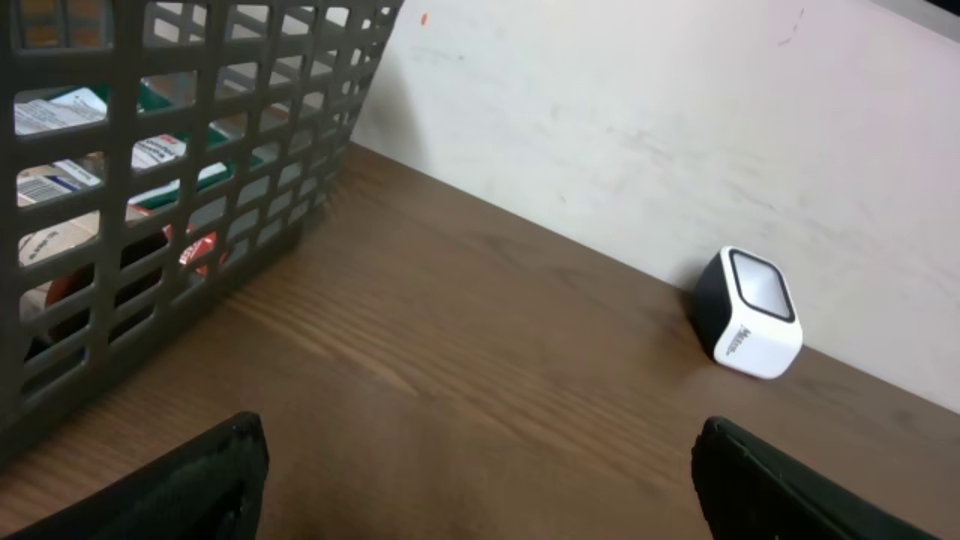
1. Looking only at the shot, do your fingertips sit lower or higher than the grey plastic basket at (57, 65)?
lower
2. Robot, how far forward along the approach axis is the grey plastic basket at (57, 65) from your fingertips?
around 0.061 metres
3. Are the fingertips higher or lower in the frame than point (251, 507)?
higher
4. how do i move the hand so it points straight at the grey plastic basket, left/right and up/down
0.107 metres left, then 0.065 metres up
